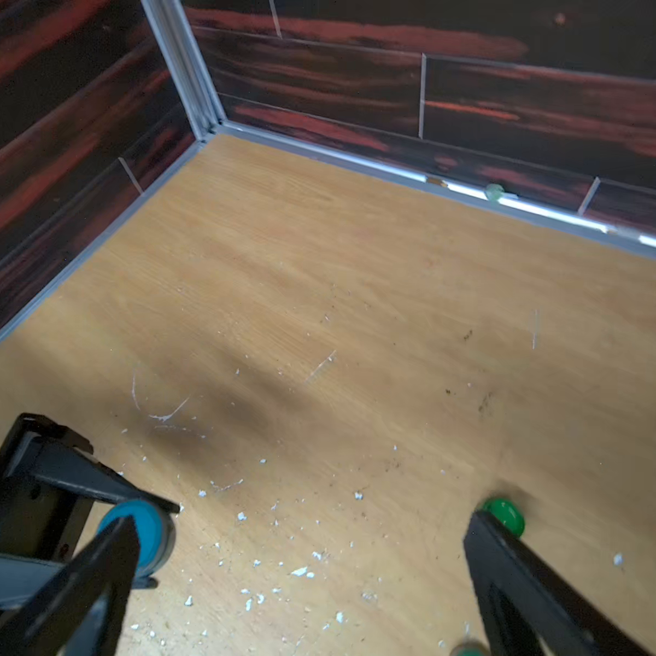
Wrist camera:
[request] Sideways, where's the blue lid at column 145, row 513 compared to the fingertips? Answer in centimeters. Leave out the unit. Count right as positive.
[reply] -7
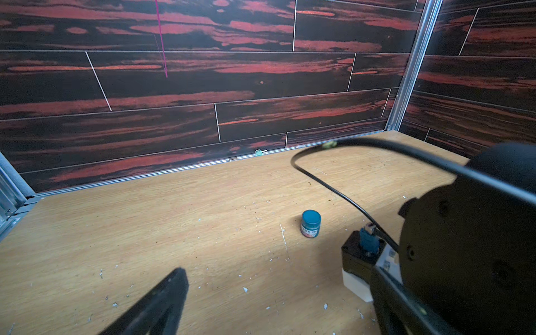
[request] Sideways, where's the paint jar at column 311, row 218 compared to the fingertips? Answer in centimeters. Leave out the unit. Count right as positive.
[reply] +6
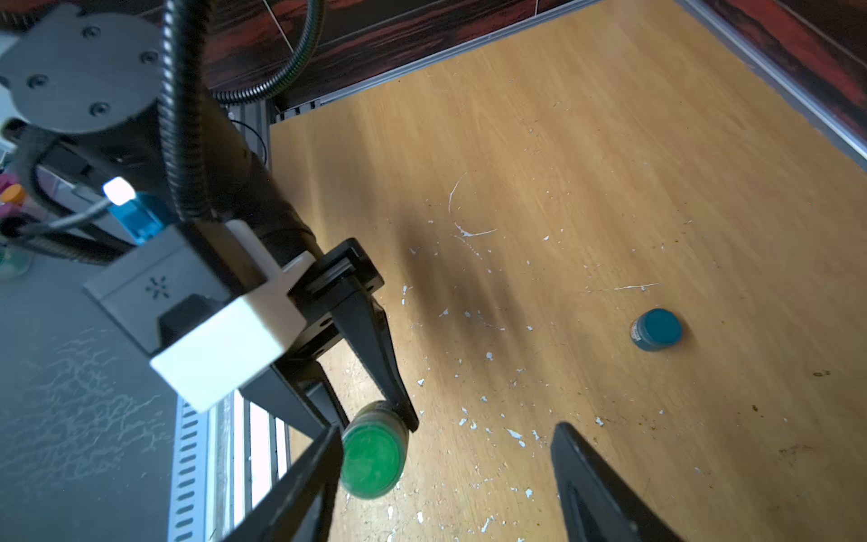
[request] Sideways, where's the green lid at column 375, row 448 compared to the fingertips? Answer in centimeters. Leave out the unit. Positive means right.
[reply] -3
